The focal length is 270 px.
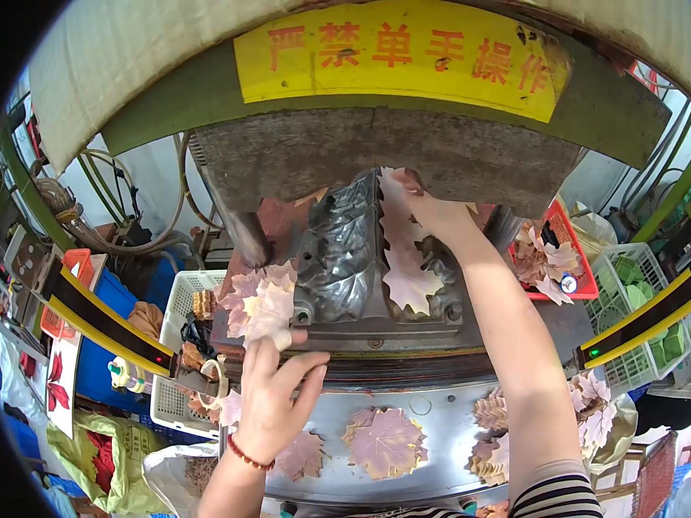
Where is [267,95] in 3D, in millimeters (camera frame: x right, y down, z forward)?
(-30, -59, 80)

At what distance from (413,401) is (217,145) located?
1.365 feet

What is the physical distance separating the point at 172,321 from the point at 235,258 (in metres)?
0.487

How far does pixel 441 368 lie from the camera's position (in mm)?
350

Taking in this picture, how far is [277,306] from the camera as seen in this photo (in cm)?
36.3

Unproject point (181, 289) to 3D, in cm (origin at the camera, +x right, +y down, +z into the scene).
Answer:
(-53.9, 9.3, 74.2)

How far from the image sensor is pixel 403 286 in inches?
11.83

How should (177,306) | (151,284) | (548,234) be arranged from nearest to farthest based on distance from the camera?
(548,234) → (177,306) → (151,284)

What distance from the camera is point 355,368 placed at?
1.166 feet

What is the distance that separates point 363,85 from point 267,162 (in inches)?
2.55

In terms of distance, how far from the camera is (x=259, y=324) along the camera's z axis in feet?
1.140

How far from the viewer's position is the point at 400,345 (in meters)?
0.322

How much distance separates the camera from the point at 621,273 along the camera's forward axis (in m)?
0.494

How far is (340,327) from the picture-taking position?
30.7cm

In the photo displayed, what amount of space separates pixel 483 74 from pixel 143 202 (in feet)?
4.778

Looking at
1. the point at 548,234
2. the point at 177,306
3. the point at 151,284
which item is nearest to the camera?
the point at 548,234

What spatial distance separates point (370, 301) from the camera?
0.929ft

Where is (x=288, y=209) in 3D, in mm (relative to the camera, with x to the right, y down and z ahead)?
(-104, -89, 473)

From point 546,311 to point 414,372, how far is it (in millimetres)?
323

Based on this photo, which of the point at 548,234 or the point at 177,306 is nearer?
the point at 548,234

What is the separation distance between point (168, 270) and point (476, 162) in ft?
4.030

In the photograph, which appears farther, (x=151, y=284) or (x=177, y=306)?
(x=151, y=284)
